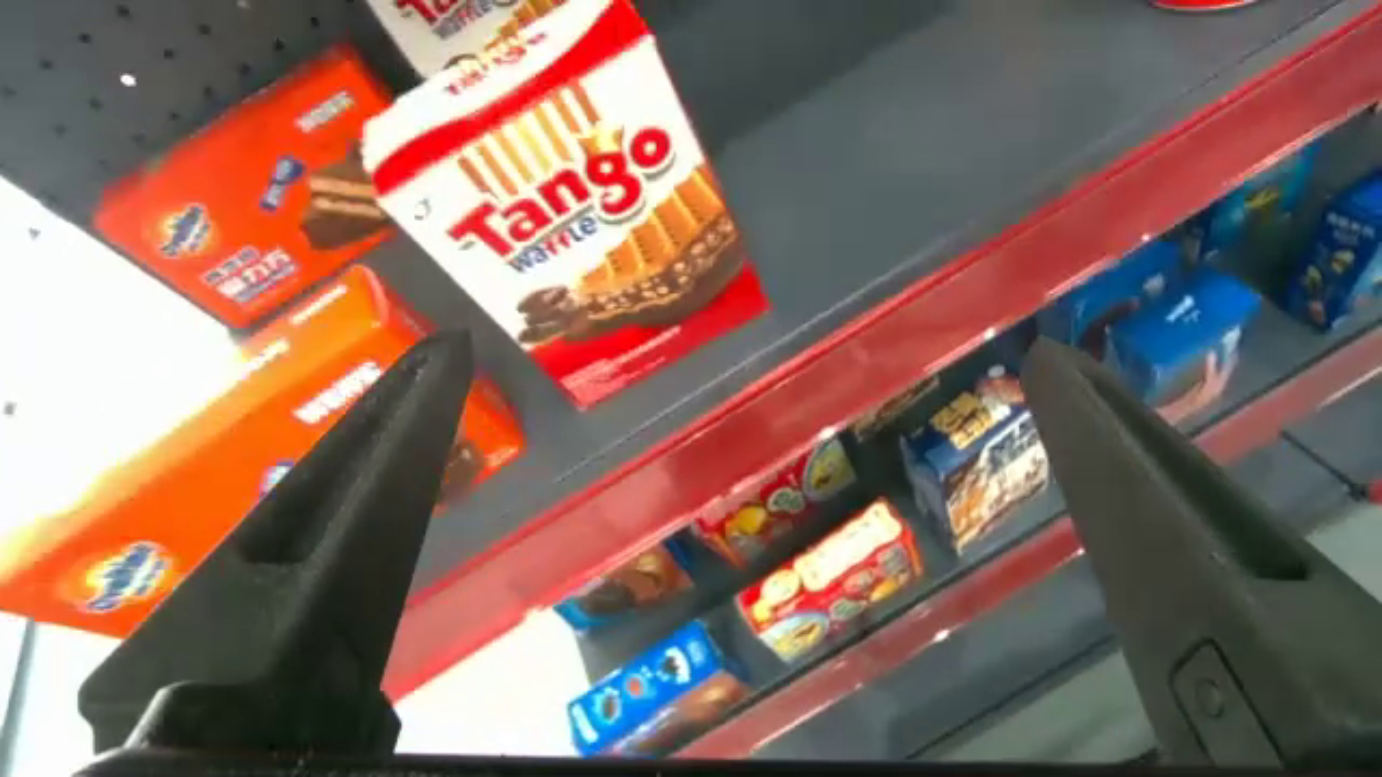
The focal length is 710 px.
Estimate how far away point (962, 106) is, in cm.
32.9
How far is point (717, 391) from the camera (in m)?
0.297
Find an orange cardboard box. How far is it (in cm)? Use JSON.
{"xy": [93, 562], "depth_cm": 25.4}
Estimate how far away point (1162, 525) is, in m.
0.086
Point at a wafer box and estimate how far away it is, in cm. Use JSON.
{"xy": [540, 169], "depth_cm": 22.4}
